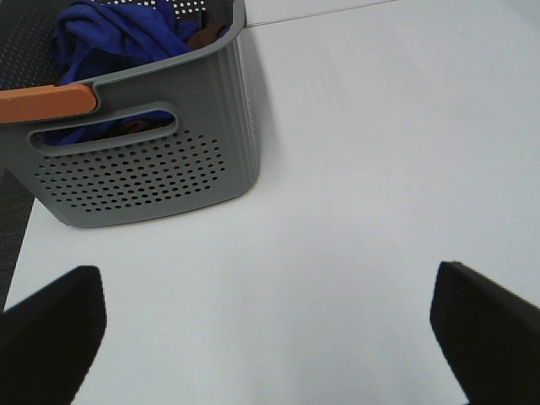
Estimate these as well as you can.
Prompt: Tell me how far into the scene pixel (180, 368) sits, measured from the camera. No need to be exact. Tell me briefly.
Response: Pixel (180, 368) sits about 36 cm away.

Prompt: the towel located at (118, 35) or the grey holed basket located at (143, 169) nearer to camera
Tell me briefly.
Response: Closer: the grey holed basket

Prompt: In terms of depth, which comes first from the camera: the orange bar located at (46, 103) or pixel (173, 154)? Tell me briefly.
Response: Closer: the orange bar located at (46, 103)

Prompt: Which object lies further away from the lens, pixel (206, 25) or pixel (450, 328)? Tell me briefly.
Response: That would be pixel (206, 25).

Prompt: From the camera's point of view, is pixel (182, 315) more than 20 cm away?
Response: Yes.

Prompt: The grey holed basket located at (143, 169) and the orange bar located at (46, 103): distance? No need to be exact. Tell me briefly.
Response: They're about 10 cm apart.

Prompt: Less than 16 cm from the camera: is that where pixel (204, 148) is?
Response: No.

